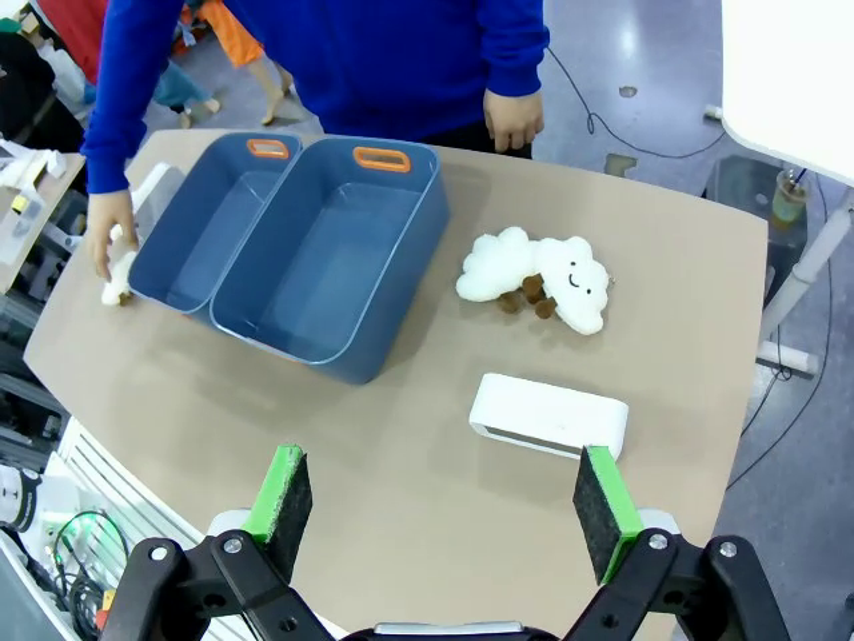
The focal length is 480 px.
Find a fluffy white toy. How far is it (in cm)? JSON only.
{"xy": [499, 261], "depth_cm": 50.7}
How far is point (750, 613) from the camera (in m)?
0.063
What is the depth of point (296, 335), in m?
0.580
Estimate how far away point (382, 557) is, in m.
0.453
